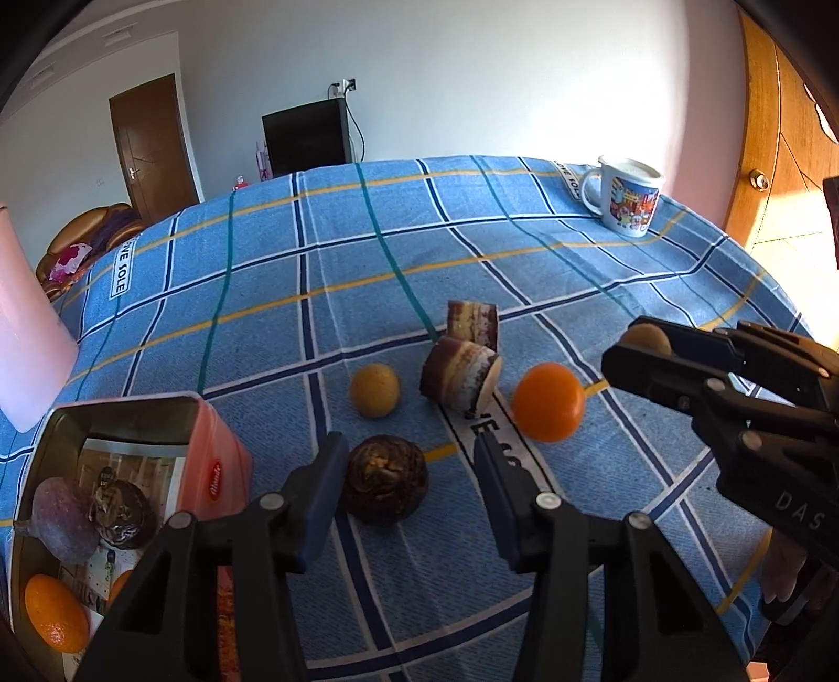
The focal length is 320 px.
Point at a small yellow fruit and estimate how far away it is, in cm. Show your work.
Pixel: (374, 391)
Edge pixels: (374, 362), (374, 418)
Apparent size = 418 − 362 = 56 px
True size ≈ 2.7 cm
Depth = focal length × true size / apparent size = 320 × 2.7 / 56 = 15.4 cm
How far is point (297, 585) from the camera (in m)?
0.099
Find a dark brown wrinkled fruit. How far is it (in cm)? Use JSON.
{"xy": [384, 479], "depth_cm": 10.8}
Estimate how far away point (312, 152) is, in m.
1.386
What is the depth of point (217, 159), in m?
2.397
